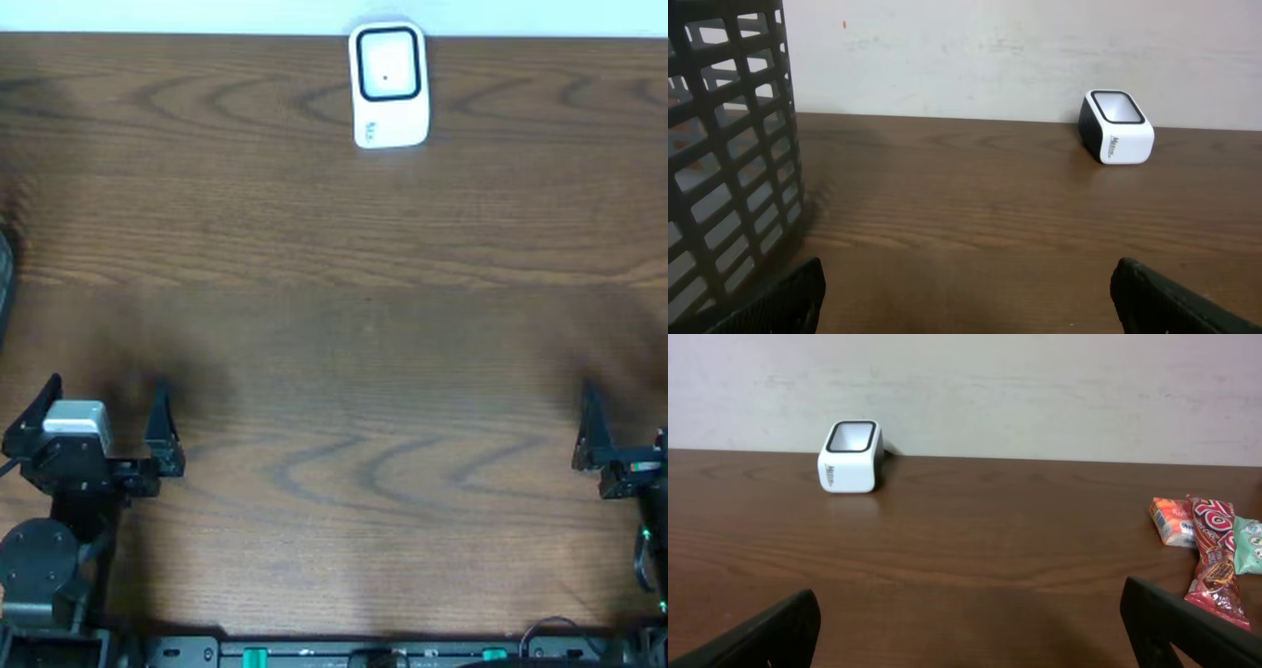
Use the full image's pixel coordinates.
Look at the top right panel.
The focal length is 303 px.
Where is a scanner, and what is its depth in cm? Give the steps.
Pixel: (1116, 125)
Edges: (1078, 127), (1152, 127)
Span in the image = 1152 - 1078 = 74 px
Physical span: about 11.4 cm
Distance = focal length * physical span / span in the image = 303 * 11.4 / 74 = 46.7 cm
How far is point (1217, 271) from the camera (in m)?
0.317
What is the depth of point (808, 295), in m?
0.090
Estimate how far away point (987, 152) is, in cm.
49.6
